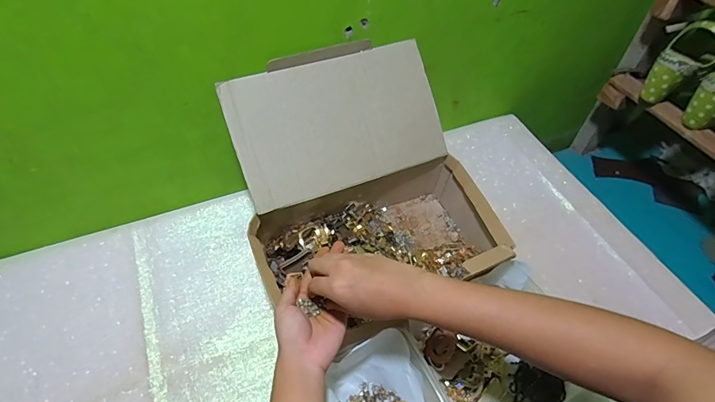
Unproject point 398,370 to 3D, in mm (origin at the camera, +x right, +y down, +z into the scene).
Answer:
(53, 216, 512)

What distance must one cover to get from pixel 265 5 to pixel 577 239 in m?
0.605

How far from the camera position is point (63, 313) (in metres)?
0.579

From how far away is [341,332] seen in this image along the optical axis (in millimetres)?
438

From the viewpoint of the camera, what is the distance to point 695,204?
92.6 cm

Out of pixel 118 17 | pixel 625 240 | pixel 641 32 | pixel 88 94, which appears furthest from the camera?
pixel 641 32

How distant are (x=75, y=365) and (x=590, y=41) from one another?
103.8 centimetres

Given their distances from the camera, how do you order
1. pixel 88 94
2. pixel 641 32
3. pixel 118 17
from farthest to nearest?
pixel 641 32
pixel 88 94
pixel 118 17

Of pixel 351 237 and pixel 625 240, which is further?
pixel 625 240

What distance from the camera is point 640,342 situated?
30.4cm

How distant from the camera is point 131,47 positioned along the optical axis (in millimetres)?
486

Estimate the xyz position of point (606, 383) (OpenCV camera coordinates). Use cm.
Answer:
(19.3, 14.1, 31.0)

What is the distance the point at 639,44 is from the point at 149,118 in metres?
0.915

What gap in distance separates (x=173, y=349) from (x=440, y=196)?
48.5cm

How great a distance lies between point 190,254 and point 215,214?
0.080 m

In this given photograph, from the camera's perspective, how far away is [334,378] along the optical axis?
0.513m

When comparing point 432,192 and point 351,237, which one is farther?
point 432,192

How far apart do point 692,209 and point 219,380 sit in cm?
104.3

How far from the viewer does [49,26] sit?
0.436 metres

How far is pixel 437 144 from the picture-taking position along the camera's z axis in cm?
64.3

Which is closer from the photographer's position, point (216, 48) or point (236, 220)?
point (216, 48)

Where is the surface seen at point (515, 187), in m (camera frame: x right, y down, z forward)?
(0.294, -0.026, 0.743)

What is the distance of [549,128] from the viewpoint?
1000 millimetres
